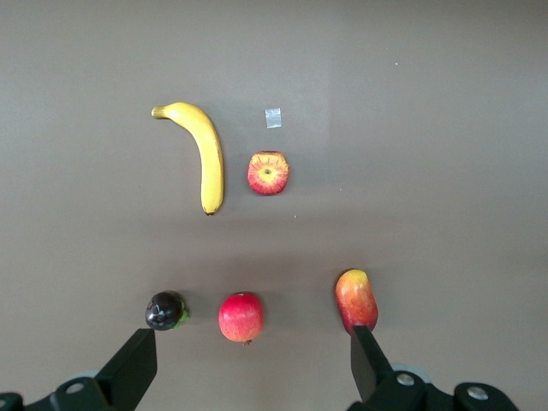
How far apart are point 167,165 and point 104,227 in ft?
0.509

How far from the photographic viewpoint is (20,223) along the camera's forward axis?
1.855ft

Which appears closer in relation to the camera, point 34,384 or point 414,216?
point 414,216

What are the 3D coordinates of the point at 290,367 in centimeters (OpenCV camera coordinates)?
(2.6, 29.8, 62.1)

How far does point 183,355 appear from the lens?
0.614 m

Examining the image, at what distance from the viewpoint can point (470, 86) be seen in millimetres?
538

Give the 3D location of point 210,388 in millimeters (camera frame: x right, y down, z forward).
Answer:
(-126, 341, 627)

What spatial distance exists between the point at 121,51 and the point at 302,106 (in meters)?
0.300

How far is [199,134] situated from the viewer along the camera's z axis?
51.3 cm

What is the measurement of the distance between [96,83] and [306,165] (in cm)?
36.5

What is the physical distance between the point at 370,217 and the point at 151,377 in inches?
18.78

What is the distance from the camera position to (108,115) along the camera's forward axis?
53.7 centimetres

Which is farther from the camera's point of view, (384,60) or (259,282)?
(259,282)

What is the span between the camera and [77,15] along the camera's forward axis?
20.07 inches

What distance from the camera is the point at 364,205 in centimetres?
57.0

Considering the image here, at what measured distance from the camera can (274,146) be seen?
55.1cm

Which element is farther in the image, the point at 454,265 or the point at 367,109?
the point at 454,265

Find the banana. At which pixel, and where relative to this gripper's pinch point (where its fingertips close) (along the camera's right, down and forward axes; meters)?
(204,152), offset (-0.102, -0.150, 0.351)
